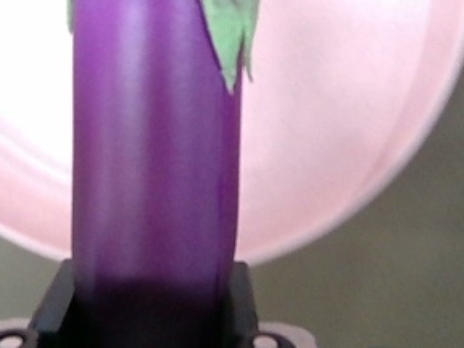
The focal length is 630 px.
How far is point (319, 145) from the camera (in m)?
0.202
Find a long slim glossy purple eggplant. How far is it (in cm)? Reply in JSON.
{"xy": [157, 116], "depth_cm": 11.5}
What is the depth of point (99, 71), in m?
0.116
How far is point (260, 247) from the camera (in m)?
0.203
